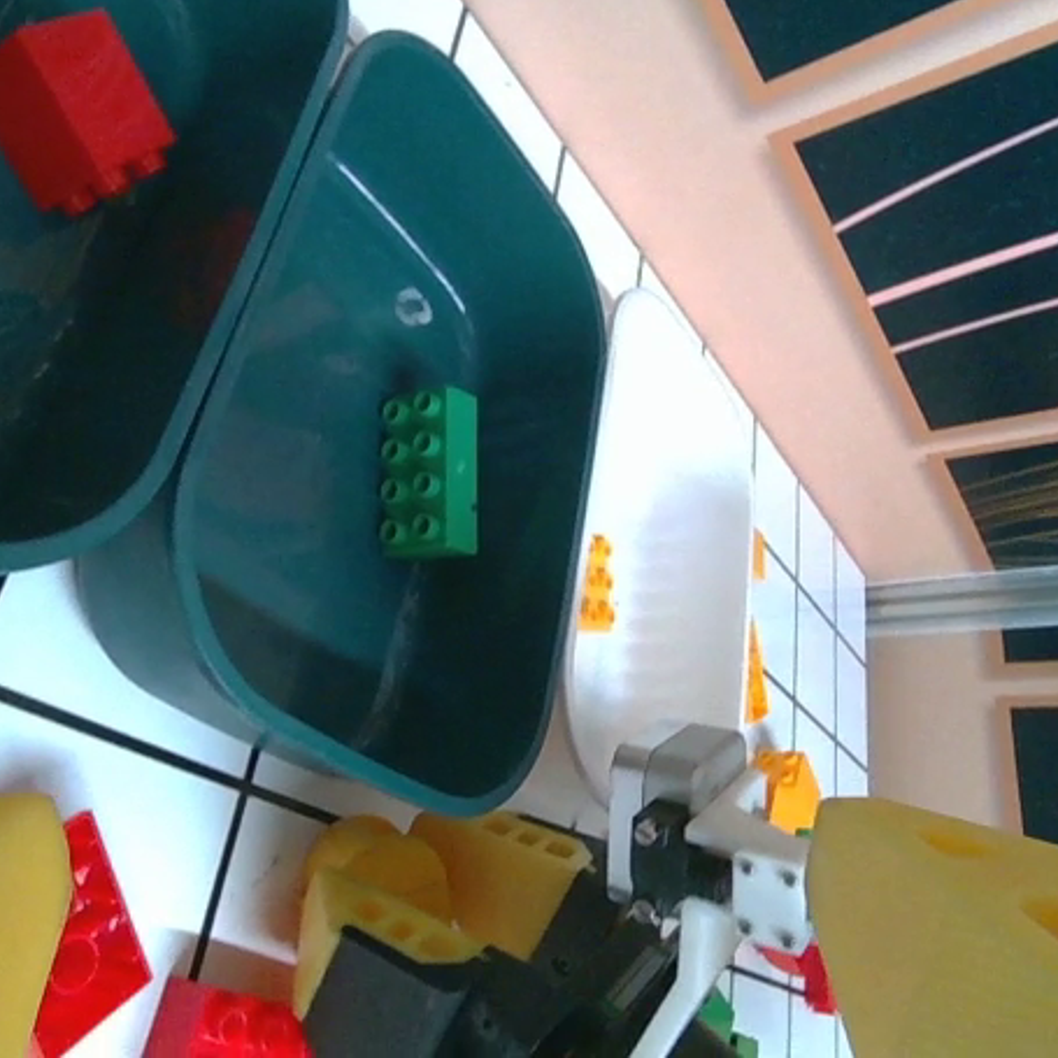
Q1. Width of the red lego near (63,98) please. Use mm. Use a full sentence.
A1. To grasp the red lego near (63,98), the gripper must open about 43 mm.

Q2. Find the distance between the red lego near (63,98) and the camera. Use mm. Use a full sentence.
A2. The z-distance from the camera to the red lego near (63,98) is 236 mm.

